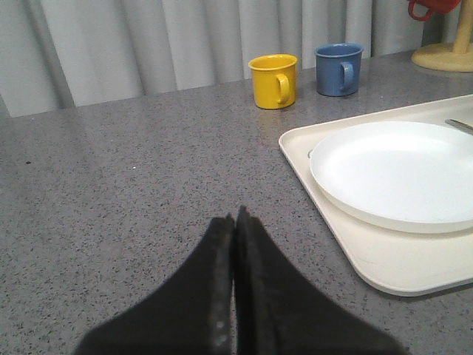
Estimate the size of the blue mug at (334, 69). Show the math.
Physical span ≈ 6.8 cm
Edges: (315, 69), (359, 69)
Apparent span = 359 - 315 = 44 px
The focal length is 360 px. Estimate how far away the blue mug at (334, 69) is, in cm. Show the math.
Depth = focal length · physical span / apparent span = 360 · 6.8 / 44 = 55.6 cm
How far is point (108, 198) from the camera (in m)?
0.414
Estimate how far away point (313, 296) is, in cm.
7.4
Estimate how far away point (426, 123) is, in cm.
43.1
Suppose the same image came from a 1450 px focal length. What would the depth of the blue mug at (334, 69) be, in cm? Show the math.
Depth = focal length · physical span / apparent span = 1450 · 6.8 / 44 = 224.1 cm
